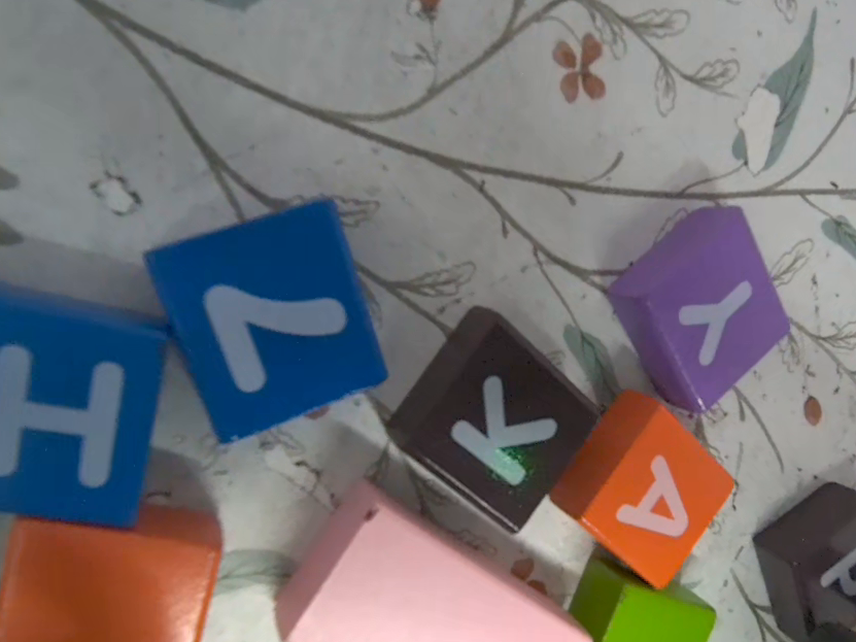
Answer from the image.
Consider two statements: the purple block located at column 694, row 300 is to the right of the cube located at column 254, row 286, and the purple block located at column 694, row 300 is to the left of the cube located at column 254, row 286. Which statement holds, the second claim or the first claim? the first claim
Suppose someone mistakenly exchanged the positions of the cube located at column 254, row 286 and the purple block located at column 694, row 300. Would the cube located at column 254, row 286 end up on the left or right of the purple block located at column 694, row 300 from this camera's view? right
